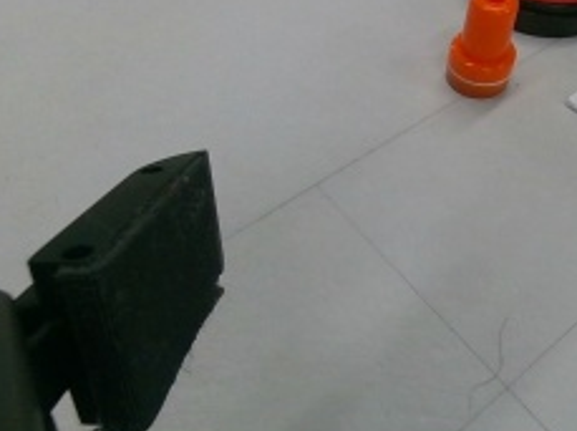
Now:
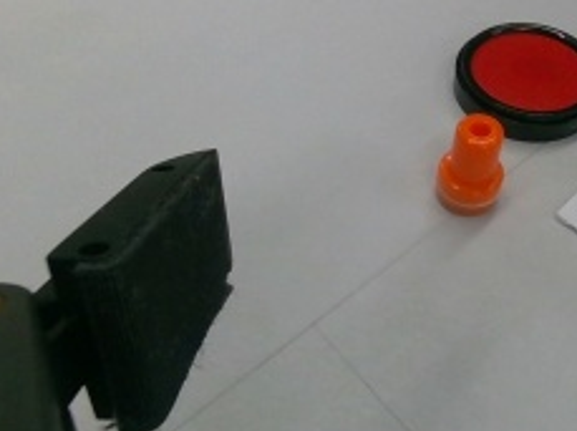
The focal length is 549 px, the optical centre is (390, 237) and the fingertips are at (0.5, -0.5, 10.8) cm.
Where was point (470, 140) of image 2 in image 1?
[484, 7]
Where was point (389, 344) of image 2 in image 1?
[392, 205]
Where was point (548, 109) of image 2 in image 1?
[564, 1]
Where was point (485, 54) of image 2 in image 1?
out of view
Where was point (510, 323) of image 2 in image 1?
[516, 194]
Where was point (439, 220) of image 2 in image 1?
[449, 100]
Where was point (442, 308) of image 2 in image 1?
[448, 177]
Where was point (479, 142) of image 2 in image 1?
[494, 8]
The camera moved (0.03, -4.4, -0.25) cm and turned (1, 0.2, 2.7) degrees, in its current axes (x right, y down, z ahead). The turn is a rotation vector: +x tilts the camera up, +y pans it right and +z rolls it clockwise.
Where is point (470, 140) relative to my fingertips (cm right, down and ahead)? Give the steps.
Same point in image 1: (484, 7)
Lens distortion: small
Corrected for the turn = (484, 7) rotated by (-1, -0.2, -2.7) degrees = (471, 14)
Shift in y = 14 − 140 = -126 px
Pixels from centre = 14 − 237 = -223 px
Depth = (focal length × move down − pixels from centre × move ahead) ÷ shift = (549 × (-4.4) − (-223) × (-0.25)) ÷ (-126) = (-2415.6 − 55.75) ÷ (-126) = -2471.35 ÷ (-126) = 19.6 cm
Right of the camera = (x − centre x) × depth ÷ focal length = (470 − 390) × 19.6 ÷ 549 = 2.9 cm
Down from the camera = (y − centre y) × depth ÷ focal length = (140 − 237) × 19.6 ÷ 549 = -3.5 cm
Offset = (right, down, depth) − fingertips = (2.9, -3.5, 19.6) − (0.5, -0.5, 10.8) = (2.4, -3.0, 8.8) cm
If I closed now, would that point be between the fingertips? no
